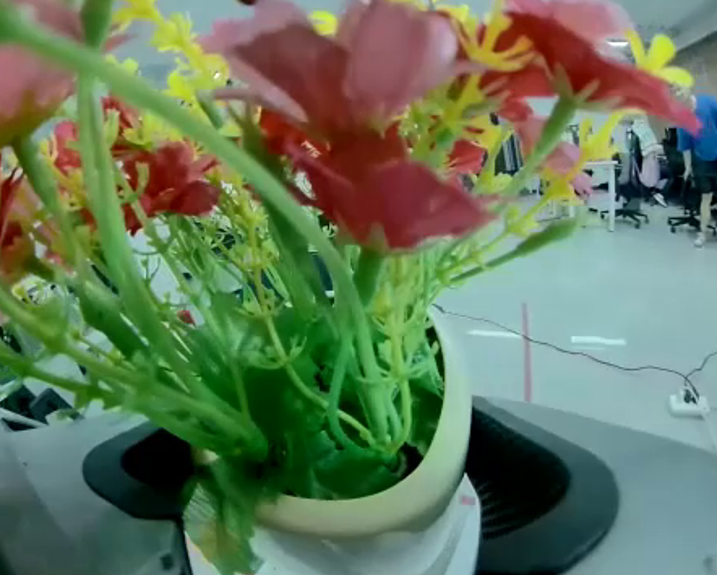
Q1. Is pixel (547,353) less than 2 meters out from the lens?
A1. yes

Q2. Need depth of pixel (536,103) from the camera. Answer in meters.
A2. 3.668 meters

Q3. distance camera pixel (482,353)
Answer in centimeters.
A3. 117.4 centimeters

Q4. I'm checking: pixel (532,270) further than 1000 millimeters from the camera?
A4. yes

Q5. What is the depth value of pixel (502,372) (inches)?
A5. 40.4 inches

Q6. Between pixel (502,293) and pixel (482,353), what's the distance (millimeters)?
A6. 654 millimeters

